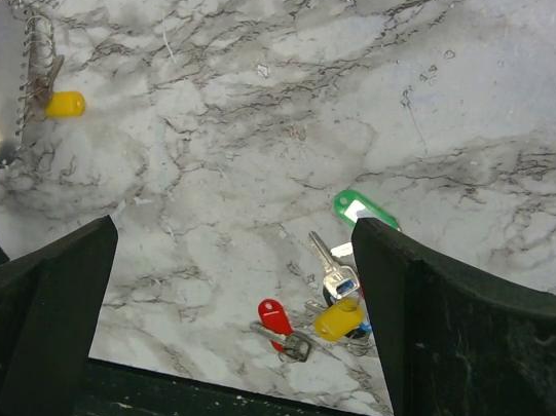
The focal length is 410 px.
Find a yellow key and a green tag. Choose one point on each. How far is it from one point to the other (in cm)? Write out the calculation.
Yellow key: at (344, 316), depth ~ 29.7 cm
Green tag: at (354, 206), depth ~ 28.5 cm
Difference in the image plane ~ 8.2 cm
Depth difference = 29.7 - 28.5 = 1.2 cm
Total distance = sqrt(difference in the image plane**2 + depth difference**2) = sqrt(8.2**2 + 1.2**2) = 8.3 cm
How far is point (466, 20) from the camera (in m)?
0.238
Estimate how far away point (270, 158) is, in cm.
30.2
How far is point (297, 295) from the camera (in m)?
0.320
